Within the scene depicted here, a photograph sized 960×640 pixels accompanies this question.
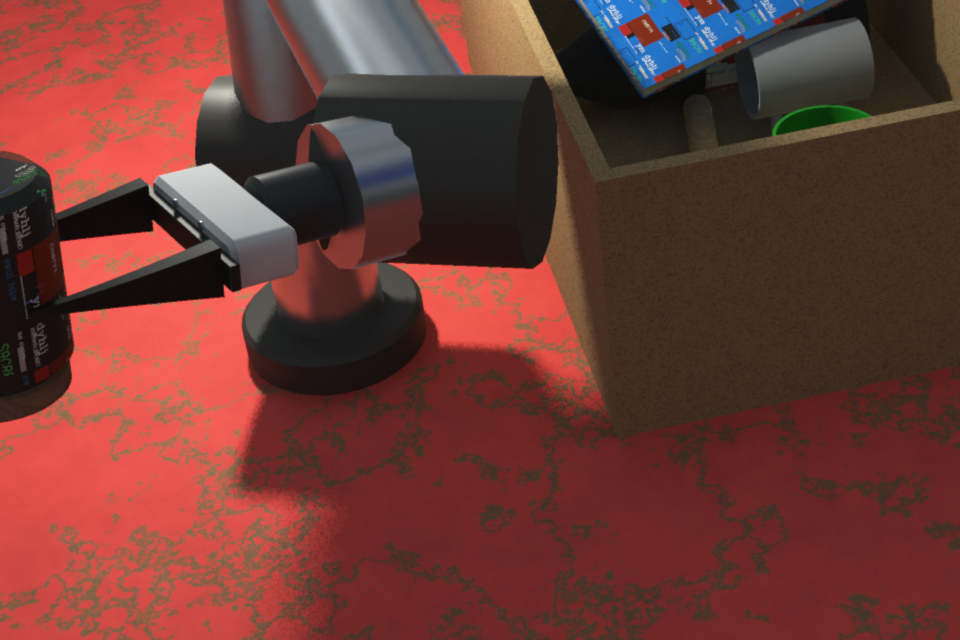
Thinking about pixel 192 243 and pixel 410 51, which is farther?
pixel 410 51

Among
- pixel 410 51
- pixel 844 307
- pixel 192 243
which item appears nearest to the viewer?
pixel 192 243

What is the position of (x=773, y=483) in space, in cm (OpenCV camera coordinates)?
(20.4, 11.3, 122.9)

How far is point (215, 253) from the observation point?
90.3 centimetres

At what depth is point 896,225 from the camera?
48.11 inches

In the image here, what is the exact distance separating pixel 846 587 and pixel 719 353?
0.20m

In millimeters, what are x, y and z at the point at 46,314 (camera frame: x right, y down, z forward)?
(-214, -3, 874)

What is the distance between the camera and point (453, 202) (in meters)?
0.97

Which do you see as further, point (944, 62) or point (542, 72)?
point (944, 62)

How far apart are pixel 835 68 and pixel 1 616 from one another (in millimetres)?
820

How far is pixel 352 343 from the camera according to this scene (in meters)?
1.35

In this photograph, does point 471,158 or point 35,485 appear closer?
point 471,158

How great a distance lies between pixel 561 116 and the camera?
1241 millimetres

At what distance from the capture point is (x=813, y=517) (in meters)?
1.20

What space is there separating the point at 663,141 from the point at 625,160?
45 mm

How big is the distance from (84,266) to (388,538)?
18.51 inches

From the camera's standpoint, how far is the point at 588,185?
1.19 meters

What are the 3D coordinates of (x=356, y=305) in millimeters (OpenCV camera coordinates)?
(-95, -11, 1356)

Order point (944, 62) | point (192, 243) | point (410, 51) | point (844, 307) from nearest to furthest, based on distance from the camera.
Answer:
1. point (192, 243)
2. point (410, 51)
3. point (844, 307)
4. point (944, 62)

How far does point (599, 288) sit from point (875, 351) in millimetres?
216

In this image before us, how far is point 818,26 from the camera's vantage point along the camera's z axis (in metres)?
1.54

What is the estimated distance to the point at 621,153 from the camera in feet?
5.22

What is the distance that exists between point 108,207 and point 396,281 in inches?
18.48
